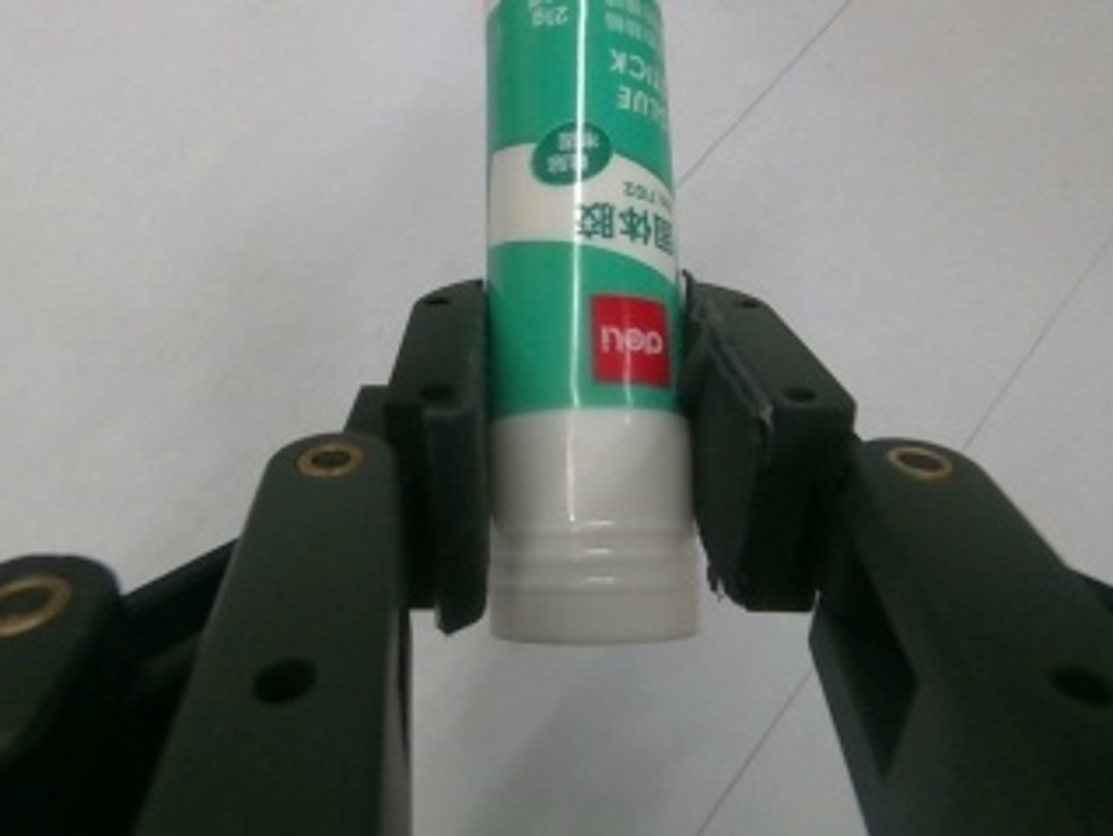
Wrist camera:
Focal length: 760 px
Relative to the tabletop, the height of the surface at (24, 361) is 0.0 cm.
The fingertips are 6.6 cm off the tabletop.
